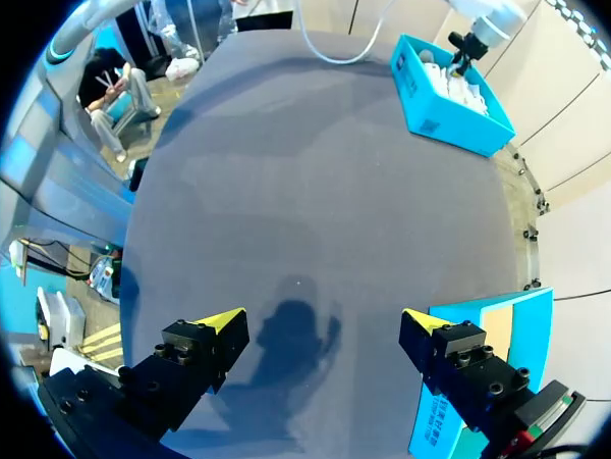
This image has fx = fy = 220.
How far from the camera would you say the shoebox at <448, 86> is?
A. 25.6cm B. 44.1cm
B
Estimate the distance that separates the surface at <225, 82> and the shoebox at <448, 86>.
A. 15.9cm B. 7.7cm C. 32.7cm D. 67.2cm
D
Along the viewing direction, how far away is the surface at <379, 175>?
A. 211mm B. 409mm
B
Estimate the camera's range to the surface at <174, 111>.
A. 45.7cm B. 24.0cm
A
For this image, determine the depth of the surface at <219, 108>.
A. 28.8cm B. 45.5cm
B
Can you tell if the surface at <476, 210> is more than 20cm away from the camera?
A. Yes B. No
A
